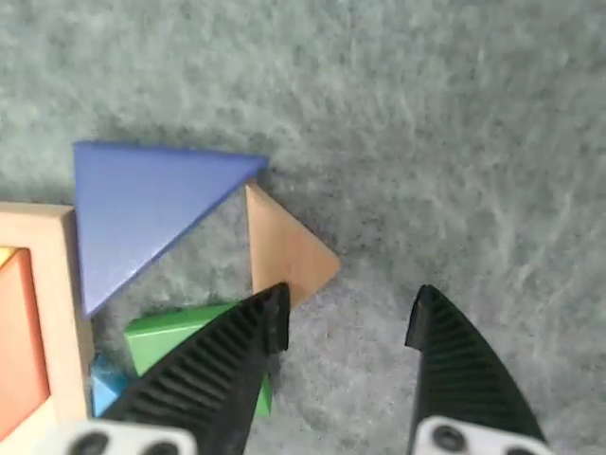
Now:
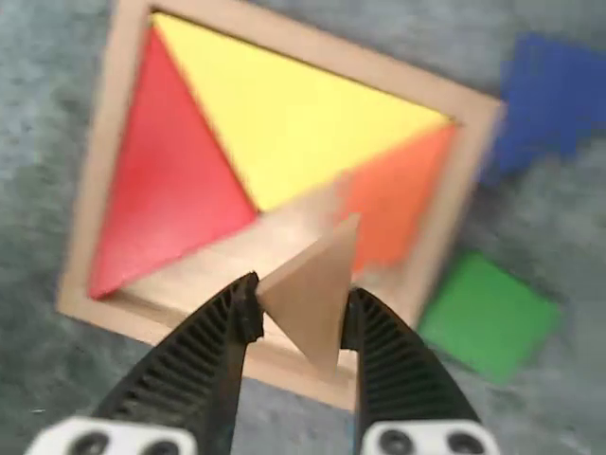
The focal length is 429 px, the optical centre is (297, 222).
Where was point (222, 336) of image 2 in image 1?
on the gripper
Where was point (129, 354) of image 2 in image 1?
out of view
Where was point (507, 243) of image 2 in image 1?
hidden
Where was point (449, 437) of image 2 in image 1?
on the gripper
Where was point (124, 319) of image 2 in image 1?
out of view
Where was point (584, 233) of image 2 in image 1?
hidden
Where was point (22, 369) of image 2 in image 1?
out of view
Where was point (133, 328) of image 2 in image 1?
out of view
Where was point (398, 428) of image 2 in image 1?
on the gripper
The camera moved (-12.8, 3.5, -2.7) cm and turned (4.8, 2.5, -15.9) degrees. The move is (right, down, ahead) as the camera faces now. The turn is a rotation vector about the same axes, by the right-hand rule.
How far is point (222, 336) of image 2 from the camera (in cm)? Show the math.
Same point in image 1: it moves with the camera, so can't triangulate
Estimated depth ~ 10.1 cm
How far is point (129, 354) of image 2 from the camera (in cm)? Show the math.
Same point in image 1: out of view, so can't triangulate
Estimated depth ~ 18.1 cm
